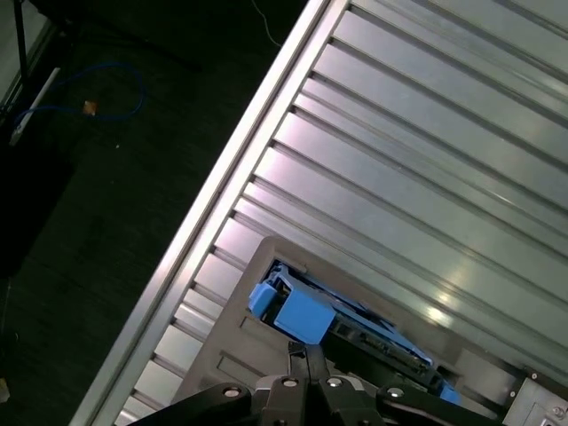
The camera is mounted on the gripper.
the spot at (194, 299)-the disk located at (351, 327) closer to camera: the disk located at (351, 327)
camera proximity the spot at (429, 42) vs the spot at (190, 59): the spot at (429, 42)
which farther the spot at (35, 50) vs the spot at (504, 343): the spot at (35, 50)
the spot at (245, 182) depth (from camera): 35cm
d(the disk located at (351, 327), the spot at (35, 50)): 132cm
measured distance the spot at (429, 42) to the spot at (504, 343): 31cm
